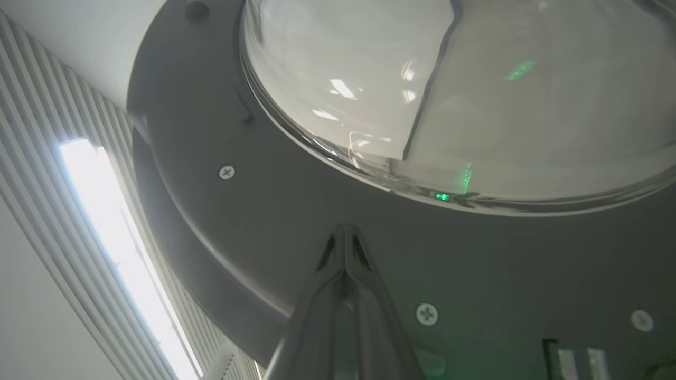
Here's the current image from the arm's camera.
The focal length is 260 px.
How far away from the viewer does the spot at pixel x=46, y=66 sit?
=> 107.3 centimeters
